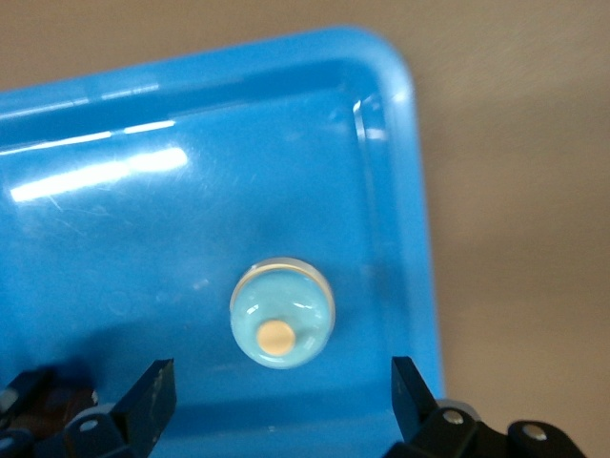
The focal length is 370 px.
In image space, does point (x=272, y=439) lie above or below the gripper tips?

Below

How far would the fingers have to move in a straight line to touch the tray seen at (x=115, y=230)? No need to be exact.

Approximately 0.15 meters

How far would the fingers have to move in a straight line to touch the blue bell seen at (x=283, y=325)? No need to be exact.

Approximately 0.04 meters

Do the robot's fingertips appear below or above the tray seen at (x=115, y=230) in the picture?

Below

